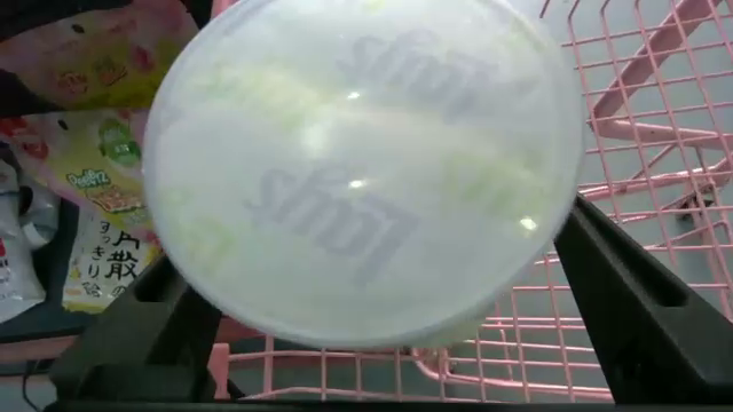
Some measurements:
i need the depth for the surface at column 101, row 164
Report lengths in centimetres. Tell me briefly. -> Around 27.2 centimetres.
need distance the surface at column 369, row 370 to the surface at column 135, row 93
Report lengths in centimetres. Tell me briefly. -> Close to 69.5 centimetres.
I'd like the distance from the camera to the surface at column 369, row 370. Report lengths in centimetres. Tell me briefly. -> I'd estimate 80.5 centimetres.
What's the camera depth reading for the surface at column 24, row 325 in centimetres? Tell me briefly. -> Around 47.3 centimetres.
Now determine: the surface at column 135, row 93 or the surface at column 335, row 372, which is farther from the camera? Tell me briefly. -> the surface at column 335, row 372
